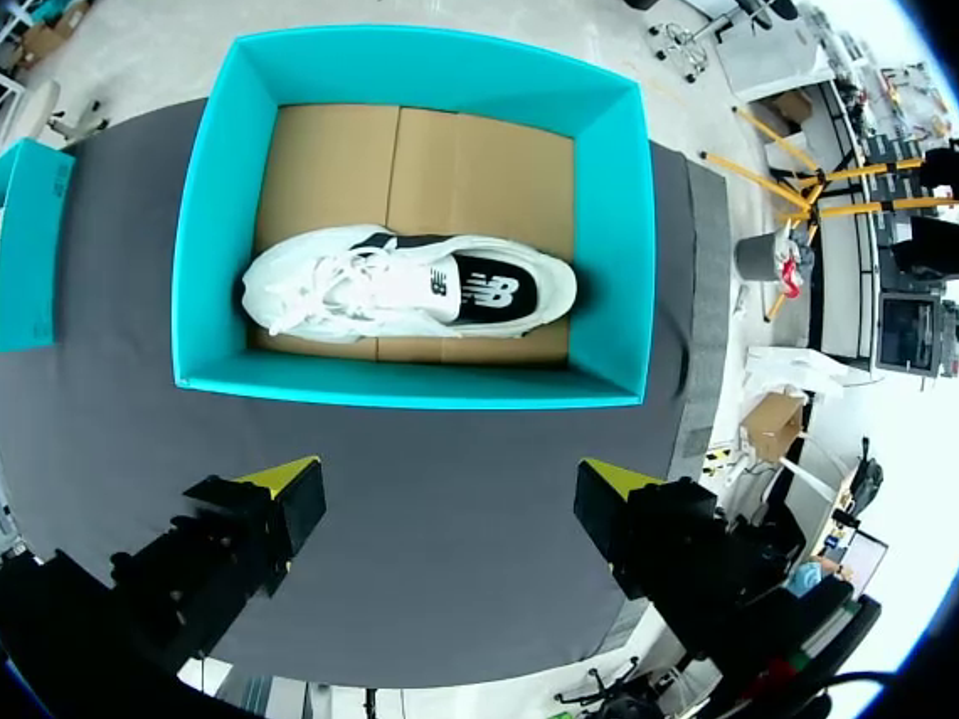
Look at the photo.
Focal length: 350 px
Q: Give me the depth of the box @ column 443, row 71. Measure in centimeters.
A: 26.3 cm
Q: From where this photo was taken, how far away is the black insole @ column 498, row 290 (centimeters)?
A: 31.8 cm
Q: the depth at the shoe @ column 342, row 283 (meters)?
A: 0.265 m
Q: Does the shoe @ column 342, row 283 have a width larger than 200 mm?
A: no
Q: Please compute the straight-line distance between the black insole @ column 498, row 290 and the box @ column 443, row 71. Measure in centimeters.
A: 21.8 cm
